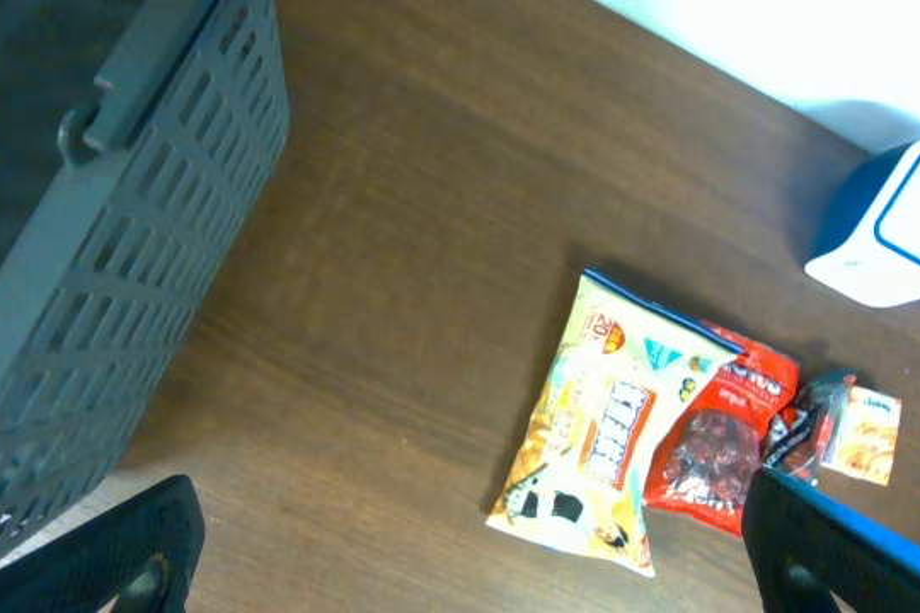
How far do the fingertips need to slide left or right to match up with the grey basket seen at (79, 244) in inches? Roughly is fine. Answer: left by 6 in
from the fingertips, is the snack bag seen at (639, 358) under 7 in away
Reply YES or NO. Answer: NO
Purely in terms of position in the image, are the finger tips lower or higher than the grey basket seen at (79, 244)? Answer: lower
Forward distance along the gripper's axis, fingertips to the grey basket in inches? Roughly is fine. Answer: 5 in
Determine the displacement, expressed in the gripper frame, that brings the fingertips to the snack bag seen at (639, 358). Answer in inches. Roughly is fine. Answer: right by 5 in; down by 6 in; forward by 12 in
